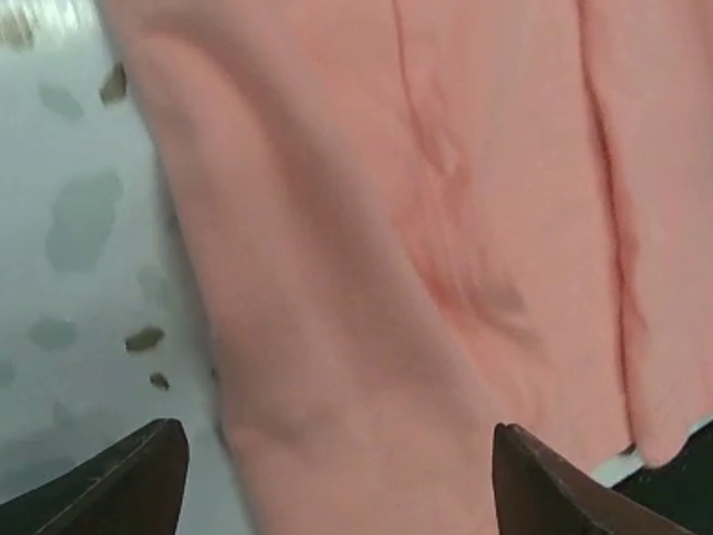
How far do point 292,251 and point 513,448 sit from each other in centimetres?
9.1

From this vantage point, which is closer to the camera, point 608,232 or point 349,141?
point 349,141

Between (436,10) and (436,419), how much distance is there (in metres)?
0.127

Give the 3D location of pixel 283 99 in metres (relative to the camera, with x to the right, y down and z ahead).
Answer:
(-0.019, -0.043, 0.186)

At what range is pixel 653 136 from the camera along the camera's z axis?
280 millimetres

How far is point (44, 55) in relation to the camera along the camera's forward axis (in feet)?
0.562

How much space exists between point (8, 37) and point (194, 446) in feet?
0.368

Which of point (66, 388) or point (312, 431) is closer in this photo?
point (66, 388)

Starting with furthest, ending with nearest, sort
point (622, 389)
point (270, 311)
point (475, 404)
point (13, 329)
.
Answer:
point (622, 389) → point (475, 404) → point (270, 311) → point (13, 329)

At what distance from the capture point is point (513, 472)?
0.124 metres

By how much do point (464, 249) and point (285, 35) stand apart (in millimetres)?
88

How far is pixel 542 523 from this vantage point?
103 mm

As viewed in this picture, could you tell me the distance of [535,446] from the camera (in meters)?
0.122

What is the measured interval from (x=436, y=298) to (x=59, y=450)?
4.58 inches

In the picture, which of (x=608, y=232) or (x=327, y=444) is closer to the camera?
(x=327, y=444)

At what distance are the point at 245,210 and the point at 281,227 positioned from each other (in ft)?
0.035

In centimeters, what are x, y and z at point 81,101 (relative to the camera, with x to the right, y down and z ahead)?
(-6.6, -4.0, 17.6)

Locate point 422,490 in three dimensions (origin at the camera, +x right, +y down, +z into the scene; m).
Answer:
(0.022, 0.075, 0.235)

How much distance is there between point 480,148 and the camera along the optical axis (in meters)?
0.234

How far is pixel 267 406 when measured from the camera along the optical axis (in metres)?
0.200

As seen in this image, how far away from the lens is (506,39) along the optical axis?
0.233 metres

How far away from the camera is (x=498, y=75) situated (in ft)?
0.765

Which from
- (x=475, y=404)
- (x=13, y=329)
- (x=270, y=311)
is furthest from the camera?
(x=475, y=404)
